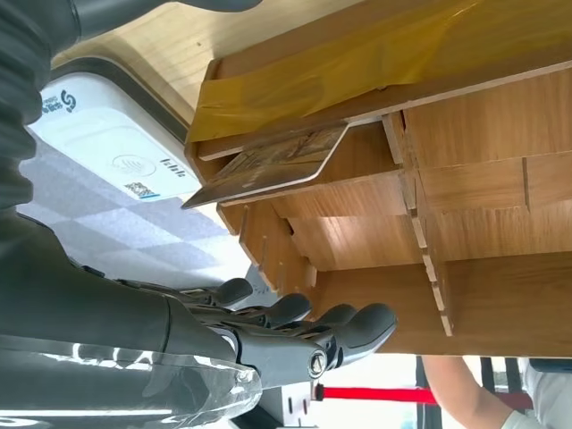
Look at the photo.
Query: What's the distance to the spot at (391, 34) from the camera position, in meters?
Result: The depth is 0.166 m.
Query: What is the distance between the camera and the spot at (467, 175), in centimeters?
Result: It's 20.3 cm away.
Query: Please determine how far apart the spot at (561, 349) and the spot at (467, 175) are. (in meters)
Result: ~0.113 m
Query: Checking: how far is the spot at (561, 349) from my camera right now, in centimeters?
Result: Close to 21.0 cm.
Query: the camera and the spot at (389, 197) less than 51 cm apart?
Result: yes
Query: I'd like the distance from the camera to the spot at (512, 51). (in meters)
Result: 0.136 m.
